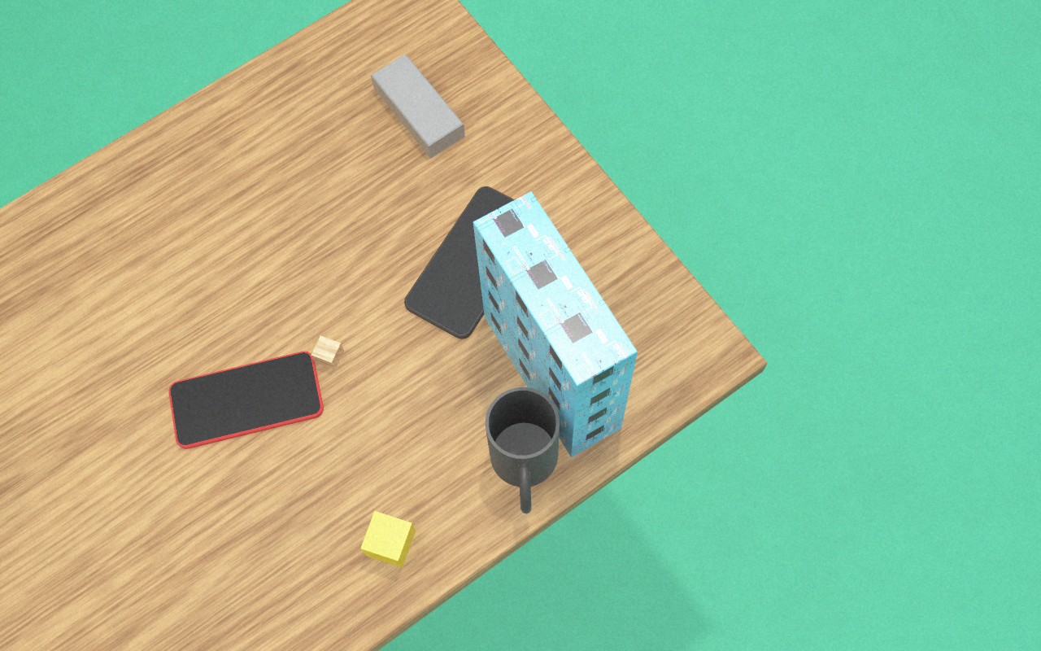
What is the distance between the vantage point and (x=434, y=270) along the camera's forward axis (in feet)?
3.990

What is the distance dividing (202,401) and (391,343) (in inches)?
7.53

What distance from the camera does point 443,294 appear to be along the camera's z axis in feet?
3.958

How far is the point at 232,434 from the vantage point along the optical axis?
1157 millimetres

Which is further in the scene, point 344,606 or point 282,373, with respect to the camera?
point 282,373

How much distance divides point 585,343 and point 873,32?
1.431 metres

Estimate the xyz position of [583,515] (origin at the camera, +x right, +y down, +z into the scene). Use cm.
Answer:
(9.7, 29.2, 184.4)

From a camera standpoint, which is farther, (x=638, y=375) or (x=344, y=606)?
(x=638, y=375)

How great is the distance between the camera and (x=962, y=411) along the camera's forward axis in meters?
1.894

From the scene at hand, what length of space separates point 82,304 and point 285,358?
22.1cm

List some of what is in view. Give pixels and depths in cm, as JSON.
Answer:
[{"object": "cube", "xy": [388, 539], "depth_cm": 108.9}, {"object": "mug", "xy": [523, 434], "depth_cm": 115.6}]

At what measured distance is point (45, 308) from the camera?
121.7 cm

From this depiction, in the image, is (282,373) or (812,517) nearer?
(282,373)

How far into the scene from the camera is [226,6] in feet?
7.211

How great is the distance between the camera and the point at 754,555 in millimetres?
1817

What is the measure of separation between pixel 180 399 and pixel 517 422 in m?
0.330

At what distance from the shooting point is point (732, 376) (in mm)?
1178

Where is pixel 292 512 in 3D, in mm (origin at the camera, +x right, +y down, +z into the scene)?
(-216, 177, 1137)
